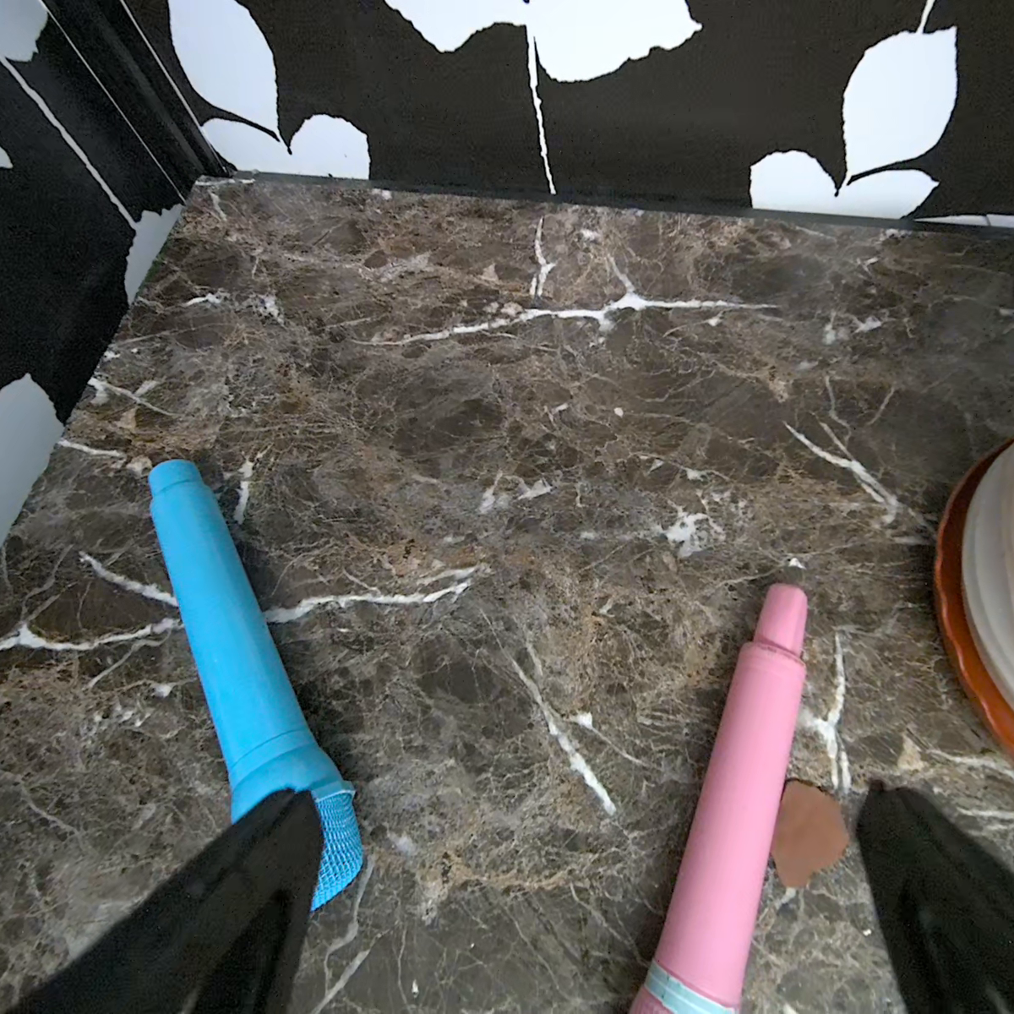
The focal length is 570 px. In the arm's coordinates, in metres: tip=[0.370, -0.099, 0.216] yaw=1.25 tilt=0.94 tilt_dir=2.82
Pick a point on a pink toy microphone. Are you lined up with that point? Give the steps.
Pink toy microphone: at (696, 973)
Where the gripper would land if it went straight down: (588, 807)
Gap right in the picture ~ 0.041 m
Gap up in the picture ~ -0.053 m
Picture right, in the arm's axes = (cos(yaw), sin(yaw)) = (cos(1.25), sin(1.25)) = (0.315, 0.949)
Picture up, in the arm's axes = (-sin(yaw), cos(yaw)) = (-0.949, 0.315)
Move = gap right * picture right + gap up * picture up = 0.041 * (0.315, 0.949) + (-0.053) * (-0.949, 0.315) = (0.063, 0.022) m
New position = tip + move = (0.370, -0.099) + (0.063, 0.022) = (0.433, -0.077) m
Distance to move = sqrt(0.063**2 + 0.022**2) = 0.067 m
Lined up (within 0.02 m)? 0.067 >= 0.02, so no
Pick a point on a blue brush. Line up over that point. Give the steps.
Blue brush: at (274, 755)
Where the gripper would land if it went straight down: (588, 807)
Gap right in the picture ~ -0.137 m
Gap up in the picture ~ 0.019 m
Picture right, in the arm's axes = (cos(yaw), sin(yaw)) = (cos(1.25), sin(1.25)) = (0.315, 0.949)
Picture up, in the arm's axes = (-sin(yaw), cos(yaw)) = (-0.949, 0.315)
Move = gap right * picture right + gap up * picture up = -0.137 * (0.315, 0.949) + 0.019 * (-0.949, 0.315) = (-0.061, -0.124) m
New position = tip + move = (0.370, -0.099) + (-0.061, -0.124) = (0.309, -0.223) m
Distance to move = sqrt((-0.061)**2 + (-0.124)**2) = 0.138 m
Lined up before the move (within 0.02 m)? 0.138 >= 0.02, so no
